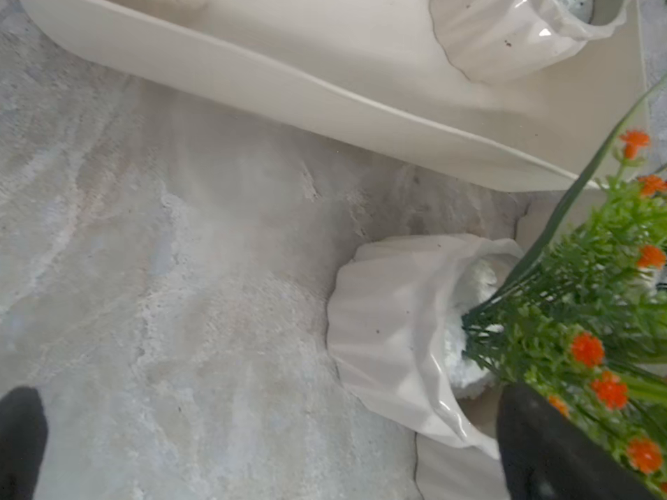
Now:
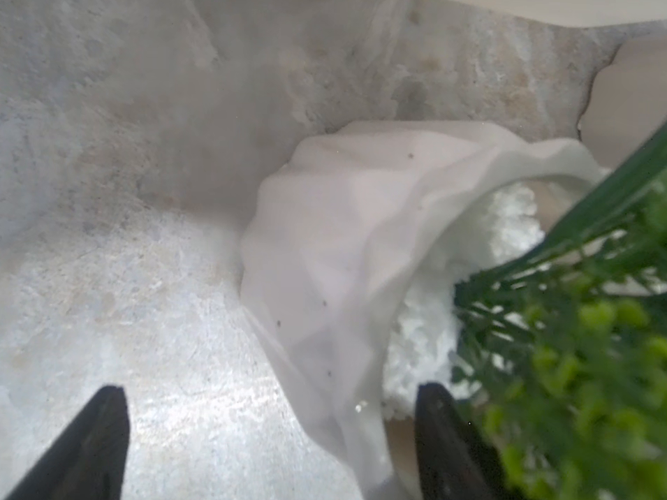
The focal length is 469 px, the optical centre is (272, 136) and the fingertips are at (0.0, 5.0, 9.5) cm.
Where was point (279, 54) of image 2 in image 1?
[347, 195]
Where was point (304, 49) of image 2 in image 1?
[360, 193]
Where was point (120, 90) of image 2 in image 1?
[266, 208]
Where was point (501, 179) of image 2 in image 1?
[483, 253]
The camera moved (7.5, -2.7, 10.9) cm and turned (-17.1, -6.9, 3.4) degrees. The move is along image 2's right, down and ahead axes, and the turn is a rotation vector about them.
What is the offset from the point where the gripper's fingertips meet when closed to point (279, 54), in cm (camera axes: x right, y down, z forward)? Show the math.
In image 1: (347, 195)
Lens distortion: small
Corrected for the turn = (347, 195) rotated by (17.1, 6.9, -3.4) degrees = (407, 47)
Parallax in x = 407 − 279 = 128 px
Pixels from centre = 407 − 272 = 135 px
Depth = (focal length × move right − pixels from centre × move ahead) / parallax = (469 × 7.5 − 135 × 10.9) / 128 = (3517.5 − 1471.5) / 128 = 2046 / 128 = 16.0 cm
Right of the camera ≈ 0.2 cm
Down from the camera ≈ -2.6 cm
Offset = (right, down, depth) − fingertips = (0.2, -2.6, 16.0) − (0.0, 5.0, 9.5) = (0.2, -7.6, 6.5) cm
Between the fingers? no
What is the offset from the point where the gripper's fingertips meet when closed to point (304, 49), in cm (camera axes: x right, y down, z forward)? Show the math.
In image 1: (360, 193)
Lens distortion: small
Corrected for the turn = (360, 193) rotated by (17.1, 6.9, -3.4) degrees = (421, 44)
Parallax in x = 421 − 304 = 117 px
Pixels from centre = 421 − 272 = 149 px
Depth = (focal length × move right − pixels from centre × move ahead) / parallax = (469 × 7.5 − 149 × 10.9) / 117 = (3517.5 − 1624.1) / 117 = 1893.4 / 117 = 16.2 cm
Right of the camera ≈ 1.1 cm
Down from the camera ≈ -2.8 cm
Offset = (right, down, depth) − fingertips = (1.1, -2.8, 16.2) − (0.0, 5.0, 9.5) = (1.1, -7.8, 6.7) cm
Between the fingers? no
